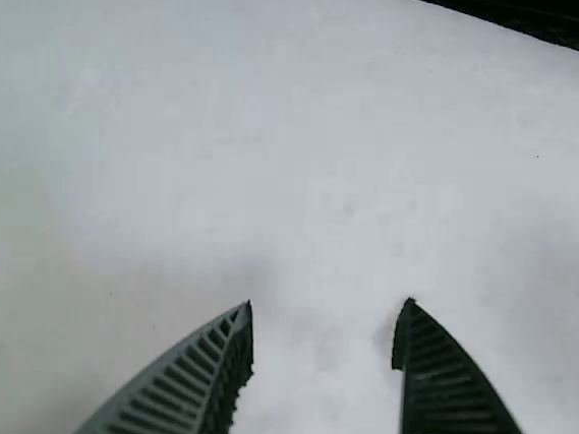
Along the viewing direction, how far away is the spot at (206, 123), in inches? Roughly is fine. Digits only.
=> 9
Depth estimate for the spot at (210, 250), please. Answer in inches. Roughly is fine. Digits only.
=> 8
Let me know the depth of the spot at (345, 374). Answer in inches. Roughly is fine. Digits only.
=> 7
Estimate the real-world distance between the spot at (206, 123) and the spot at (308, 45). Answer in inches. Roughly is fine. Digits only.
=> 3
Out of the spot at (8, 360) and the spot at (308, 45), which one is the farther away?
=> spot at (308, 45)
